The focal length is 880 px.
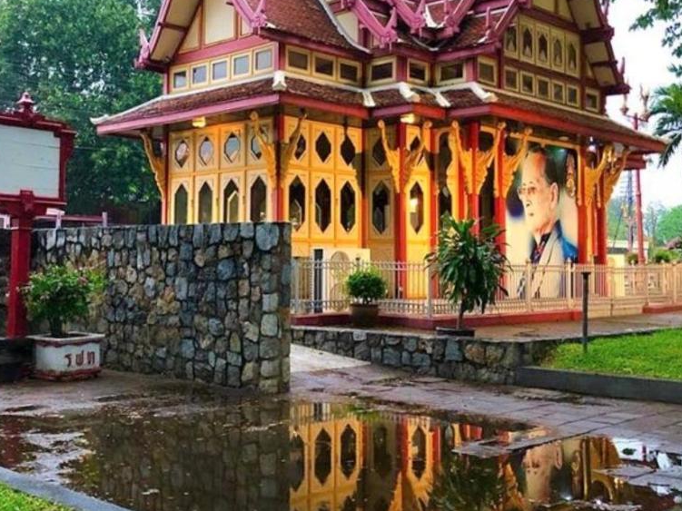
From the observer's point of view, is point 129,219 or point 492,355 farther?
point 129,219

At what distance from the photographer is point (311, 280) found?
53.2 feet

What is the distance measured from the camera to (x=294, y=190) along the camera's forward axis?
18150mm

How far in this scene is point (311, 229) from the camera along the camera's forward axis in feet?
60.2

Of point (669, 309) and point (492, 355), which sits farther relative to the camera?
point (669, 309)

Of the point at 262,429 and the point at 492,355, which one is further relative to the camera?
the point at 492,355

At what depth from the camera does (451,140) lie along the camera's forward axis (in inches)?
746

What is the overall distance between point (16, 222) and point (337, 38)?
365 inches

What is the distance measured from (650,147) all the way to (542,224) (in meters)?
4.63

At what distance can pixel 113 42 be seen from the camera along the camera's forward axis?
126ft

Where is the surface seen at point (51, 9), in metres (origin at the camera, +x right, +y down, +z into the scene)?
(-12.84, -10.91, 37.54)

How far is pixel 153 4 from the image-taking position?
4153 centimetres

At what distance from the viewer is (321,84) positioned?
18.2m

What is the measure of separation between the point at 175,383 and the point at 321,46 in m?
9.03

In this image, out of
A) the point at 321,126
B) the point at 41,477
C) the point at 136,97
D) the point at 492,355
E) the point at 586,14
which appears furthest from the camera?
the point at 136,97

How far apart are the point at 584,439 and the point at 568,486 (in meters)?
1.97

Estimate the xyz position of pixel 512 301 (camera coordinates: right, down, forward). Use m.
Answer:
(3.19, 0.85, 16.88)

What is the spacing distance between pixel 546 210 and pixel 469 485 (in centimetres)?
1560

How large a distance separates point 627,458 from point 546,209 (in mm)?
14210

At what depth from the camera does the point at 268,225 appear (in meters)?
11.3

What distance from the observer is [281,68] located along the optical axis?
17.8 m

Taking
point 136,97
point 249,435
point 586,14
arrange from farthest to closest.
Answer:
point 136,97, point 586,14, point 249,435

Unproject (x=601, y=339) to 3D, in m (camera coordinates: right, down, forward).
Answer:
(4.01, 1.27, 14.11)
